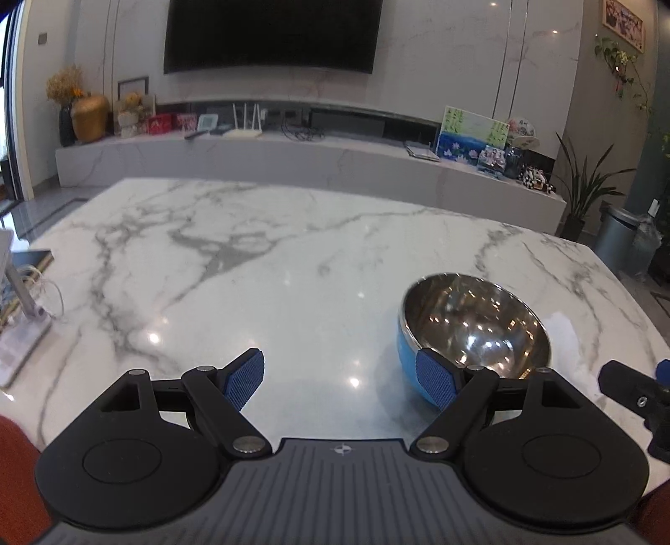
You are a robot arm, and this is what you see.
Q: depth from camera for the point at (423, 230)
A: 0.49 metres.
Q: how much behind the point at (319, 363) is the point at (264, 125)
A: 1.28 metres.
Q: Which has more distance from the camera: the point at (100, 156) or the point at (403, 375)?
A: The point at (100, 156).
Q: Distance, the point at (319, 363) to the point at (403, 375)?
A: 0.07 metres.
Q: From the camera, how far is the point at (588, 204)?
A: 1.35 metres.
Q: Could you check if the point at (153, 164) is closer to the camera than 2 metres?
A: Yes.
